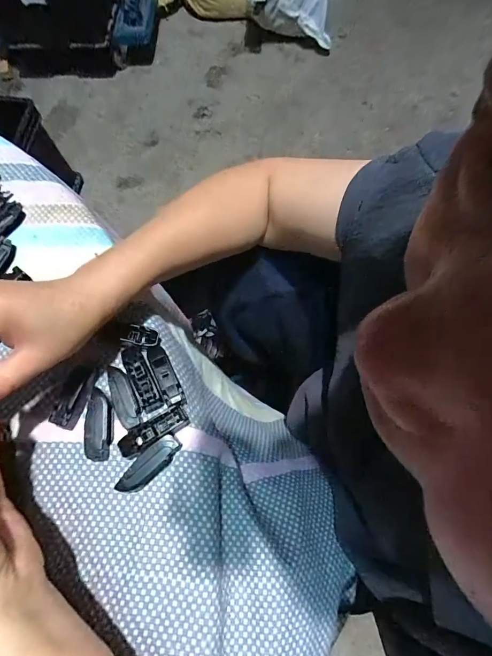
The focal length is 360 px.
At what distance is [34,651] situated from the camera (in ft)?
0.582

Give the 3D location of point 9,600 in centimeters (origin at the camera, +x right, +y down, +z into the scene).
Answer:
(-12.0, 13.8, 18.2)

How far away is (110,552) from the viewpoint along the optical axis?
0.873 ft

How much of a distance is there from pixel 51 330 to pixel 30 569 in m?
0.137

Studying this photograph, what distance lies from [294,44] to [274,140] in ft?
1.771

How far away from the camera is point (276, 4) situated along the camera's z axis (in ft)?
4.725

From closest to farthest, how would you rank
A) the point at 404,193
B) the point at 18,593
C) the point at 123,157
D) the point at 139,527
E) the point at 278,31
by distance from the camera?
the point at 18,593 → the point at 404,193 → the point at 139,527 → the point at 123,157 → the point at 278,31

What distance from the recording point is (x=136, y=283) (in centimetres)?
27.4

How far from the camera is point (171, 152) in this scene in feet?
4.609

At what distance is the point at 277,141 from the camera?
1.462 metres

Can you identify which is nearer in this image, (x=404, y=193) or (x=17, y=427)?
(x=404, y=193)

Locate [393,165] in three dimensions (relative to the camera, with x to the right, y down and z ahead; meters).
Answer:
(0.100, -0.110, 0.243)

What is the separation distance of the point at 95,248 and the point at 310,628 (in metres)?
0.390

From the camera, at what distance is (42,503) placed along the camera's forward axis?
276mm

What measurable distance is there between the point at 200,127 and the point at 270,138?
1.043 ft

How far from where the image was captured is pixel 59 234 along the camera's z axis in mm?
356

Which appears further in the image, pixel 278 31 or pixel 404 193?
pixel 278 31

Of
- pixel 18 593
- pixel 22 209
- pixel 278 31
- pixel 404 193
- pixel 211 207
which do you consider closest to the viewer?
pixel 18 593

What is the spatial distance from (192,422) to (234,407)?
0.181 meters

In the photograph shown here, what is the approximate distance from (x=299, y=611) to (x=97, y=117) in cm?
188.0

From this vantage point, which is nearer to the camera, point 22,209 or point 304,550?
point 304,550

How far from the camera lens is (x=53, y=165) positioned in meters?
1.285

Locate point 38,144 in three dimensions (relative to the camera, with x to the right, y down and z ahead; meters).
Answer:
(-0.708, -0.628, 1.220)
